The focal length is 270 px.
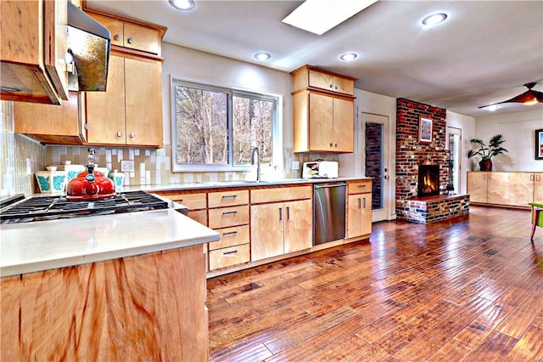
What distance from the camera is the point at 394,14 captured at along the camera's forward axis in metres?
2.35

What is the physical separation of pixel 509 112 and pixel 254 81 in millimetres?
7016

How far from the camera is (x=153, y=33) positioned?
2.53 m

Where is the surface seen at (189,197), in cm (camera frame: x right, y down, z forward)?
(-73, 15, 244)

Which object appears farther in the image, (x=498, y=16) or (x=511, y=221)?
(x=511, y=221)

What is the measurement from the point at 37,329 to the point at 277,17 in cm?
257

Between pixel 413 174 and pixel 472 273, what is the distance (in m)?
3.24

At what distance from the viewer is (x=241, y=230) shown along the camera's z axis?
274 cm

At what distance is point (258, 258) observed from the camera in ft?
9.37

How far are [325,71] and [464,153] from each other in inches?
224

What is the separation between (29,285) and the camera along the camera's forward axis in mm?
613

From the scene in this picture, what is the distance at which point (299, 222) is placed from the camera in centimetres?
318

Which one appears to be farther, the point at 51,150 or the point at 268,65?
the point at 268,65

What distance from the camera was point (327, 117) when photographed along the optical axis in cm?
377

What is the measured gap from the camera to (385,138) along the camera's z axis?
518 centimetres

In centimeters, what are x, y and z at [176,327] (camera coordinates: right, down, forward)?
(-28, 42, 79)

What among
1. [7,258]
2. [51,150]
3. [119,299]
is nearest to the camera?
[7,258]

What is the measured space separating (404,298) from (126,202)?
2.10 metres

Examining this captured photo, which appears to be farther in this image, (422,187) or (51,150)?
(422,187)

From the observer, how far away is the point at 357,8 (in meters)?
2.14

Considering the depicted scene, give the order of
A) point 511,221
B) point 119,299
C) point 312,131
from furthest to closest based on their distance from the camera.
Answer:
point 511,221 → point 312,131 → point 119,299

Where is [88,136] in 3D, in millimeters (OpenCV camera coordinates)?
(-1517, -370, 2266)

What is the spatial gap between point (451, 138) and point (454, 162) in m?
0.62
